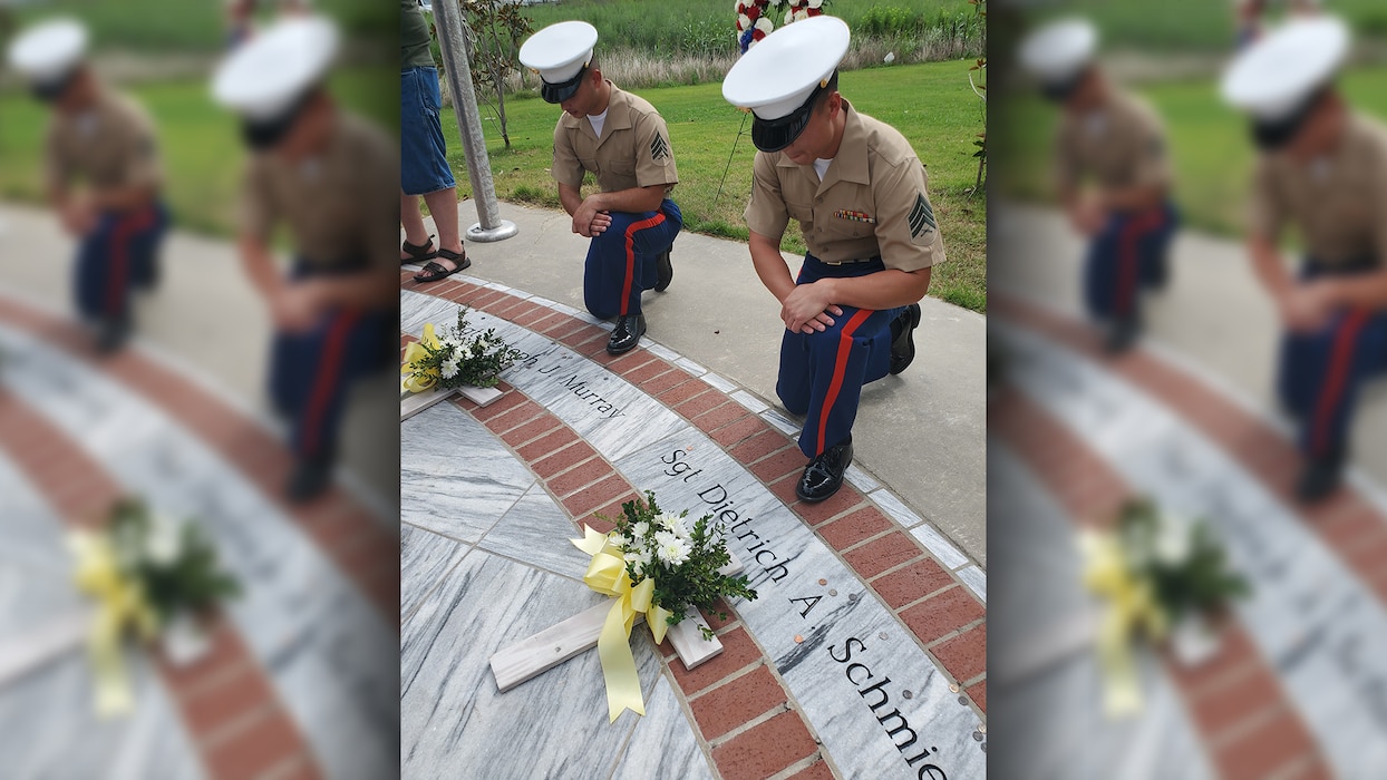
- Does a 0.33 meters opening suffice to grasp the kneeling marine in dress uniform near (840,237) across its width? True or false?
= False
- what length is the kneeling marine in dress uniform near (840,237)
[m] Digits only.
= 1.13
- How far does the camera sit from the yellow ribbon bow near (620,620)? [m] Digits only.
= 2.03
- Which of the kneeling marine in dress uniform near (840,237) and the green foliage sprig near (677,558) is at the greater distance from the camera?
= kneeling marine in dress uniform
